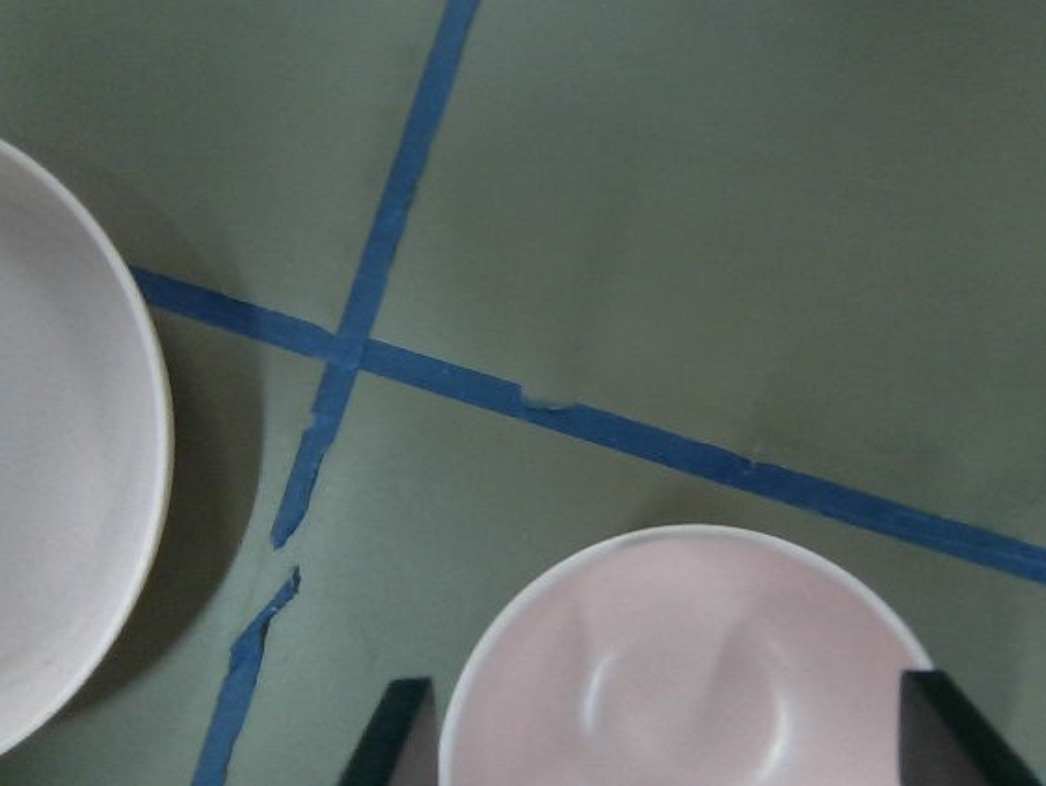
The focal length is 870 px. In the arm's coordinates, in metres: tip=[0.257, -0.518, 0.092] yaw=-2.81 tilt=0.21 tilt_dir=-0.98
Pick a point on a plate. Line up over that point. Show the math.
Plate: at (689, 680)
Going straight down, the gripper lands at: (662, 626)
Offset right in the image ≈ 0.007 m
Offset up in the image ≈ -0.016 m
Image right, in the arm's axes = (cos(yaw), sin(yaw)) = (cos(-2.81), sin(-2.81)) = (-0.946, -0.326)
Image up, in the arm's axes = (-sin(yaw), cos(yaw)) = (0.326, -0.946)
Move = offset right × image right + offset up × image up = 0.007 × (-0.946, -0.326) + (-0.016) × (0.326, -0.946) = (-0.012, 0.013) m
Goal = tip + move = (0.257, -0.518) + (-0.012, 0.013) = (0.245, -0.505) m
Length of the move = √((-0.012)² + 0.013²) = 0.018 m
Lined up already (within 0.02 m)? 0.018 < 0.02, so yes
